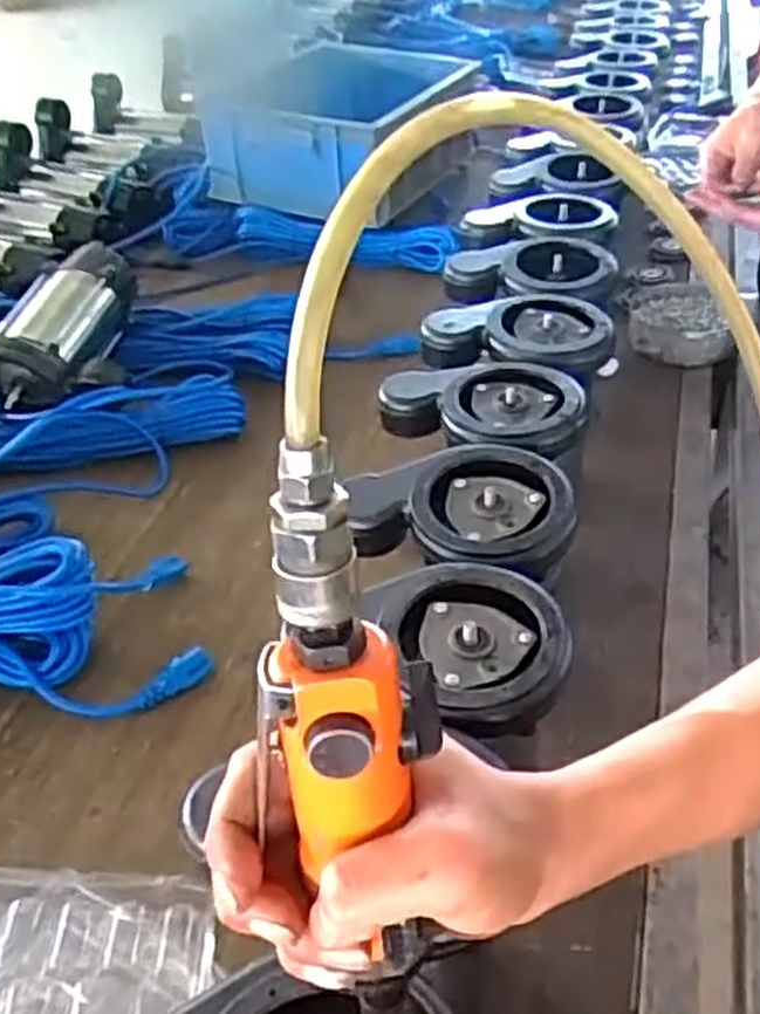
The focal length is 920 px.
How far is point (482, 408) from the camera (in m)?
0.718
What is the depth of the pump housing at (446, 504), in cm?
64.6
